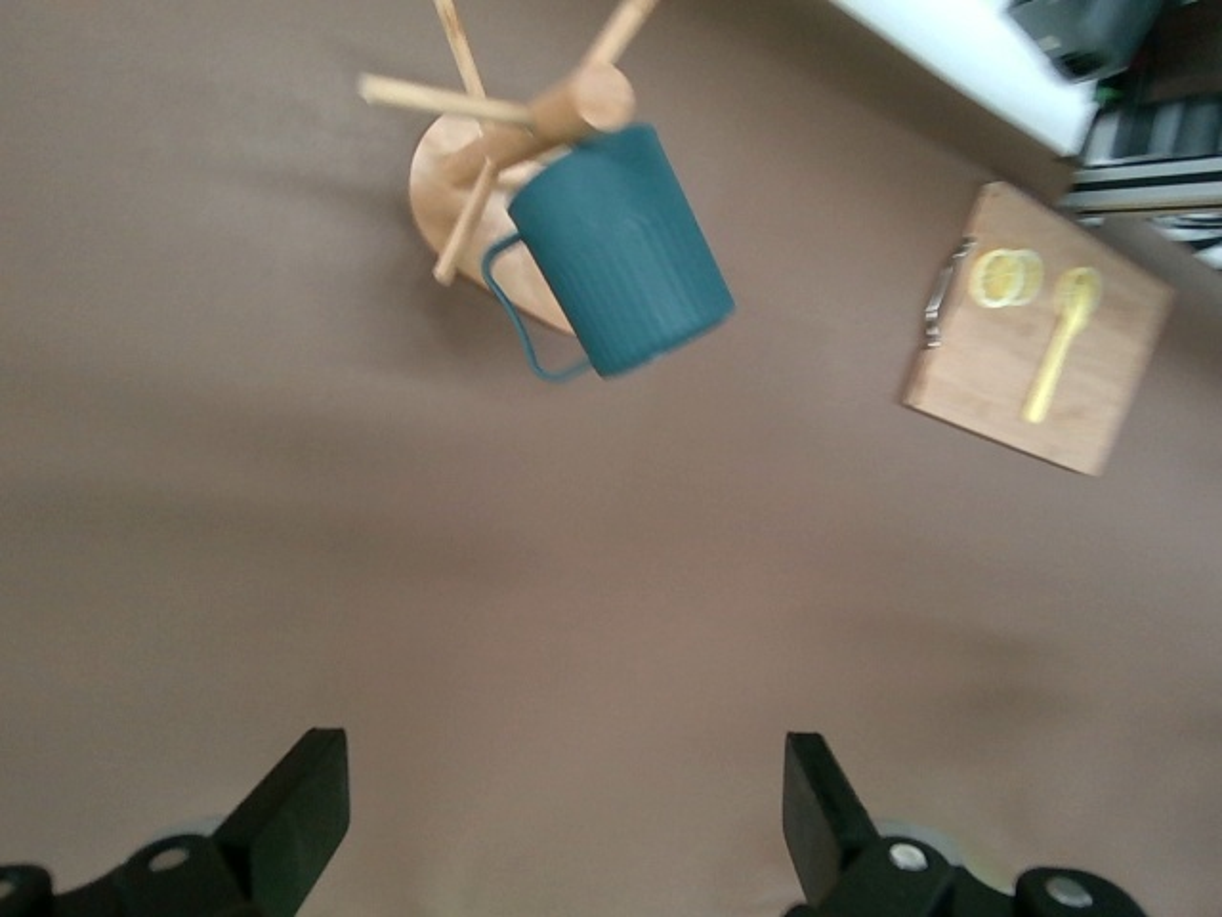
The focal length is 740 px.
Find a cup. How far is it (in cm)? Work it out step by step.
Location: (604, 220)
Edge pixels: (551, 164), (643, 362)
Size in pixels = sqrt((643 - 551)**2 + (362 - 164)**2) = 218 px
Physical size ~ 9.2 cm
Depth = focal length * physical size / size in pixels = 740 * 9.2 / 218 = 31.2 cm
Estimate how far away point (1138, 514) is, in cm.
98.0
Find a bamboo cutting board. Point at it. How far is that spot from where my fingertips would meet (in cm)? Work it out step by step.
Where the fingertips would meet: pixel (570, 746), depth ~ 16.4 cm
Bamboo cutting board: pixel (974, 383), depth ~ 77.8 cm
Ahead = object depth - fingertip depth = 77.8 - 16.4 = 61.4 cm
Right of the fingertips ~ 38.8 cm
Down from the fingertips ~ -15.1 cm
Straight-line distance = sqrt(ahead**2 + right**2 + down**2) = sqrt(61.4**2 + 38.8**2 + (-15.1)**2) = 74.2 cm
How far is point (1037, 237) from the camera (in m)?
0.76
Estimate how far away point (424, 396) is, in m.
0.58
